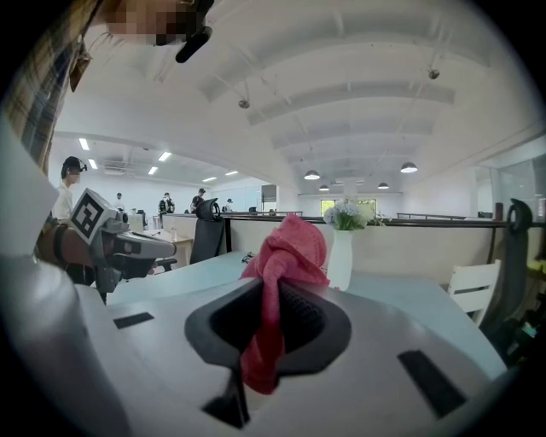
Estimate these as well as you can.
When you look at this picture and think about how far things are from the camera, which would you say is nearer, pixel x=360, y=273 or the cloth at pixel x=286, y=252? The cloth at pixel x=286, y=252
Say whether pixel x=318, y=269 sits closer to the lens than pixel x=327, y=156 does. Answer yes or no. Yes
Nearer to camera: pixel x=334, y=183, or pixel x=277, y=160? Pixel x=277, y=160
